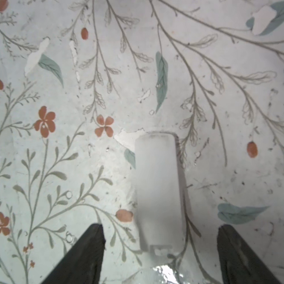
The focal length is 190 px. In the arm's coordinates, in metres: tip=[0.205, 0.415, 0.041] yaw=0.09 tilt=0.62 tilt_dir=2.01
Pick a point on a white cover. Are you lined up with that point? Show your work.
White cover: pixel (157, 178)
Spot straight below the gripper: (167, 220)
Error right in the picture ≈ -0.005 m
Error up in the picture ≈ 0.023 m
Picture right, in the arm's axes = (cos(yaw), sin(yaw)) = (cos(0.09), sin(0.09)) = (0.996, 0.090)
Picture up, in the arm's axes = (-sin(yaw), cos(yaw)) = (-0.090, 0.996)
Move = error right × picture right + error up × picture up = -0.005 × (0.996, 0.090) + 0.023 × (-0.090, 0.996) = (-0.007, 0.022) m
Target = tip + move = (0.205, 0.415) + (-0.007, 0.022) = (0.198, 0.437) m
Distance to move = √((-0.007)² + 0.022²) = 0.023 m
Lined up (within 0.02 m)? 0.023 ≥ 0.02, so no
